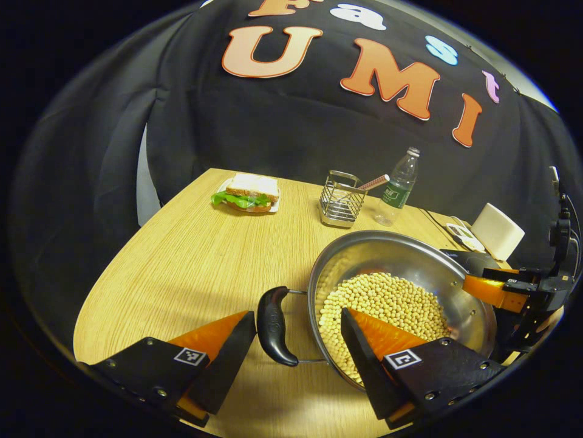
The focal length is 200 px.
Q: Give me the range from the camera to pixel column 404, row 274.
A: 265 mm.
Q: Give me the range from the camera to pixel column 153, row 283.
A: 184 mm.
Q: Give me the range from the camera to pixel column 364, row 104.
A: 514 mm.
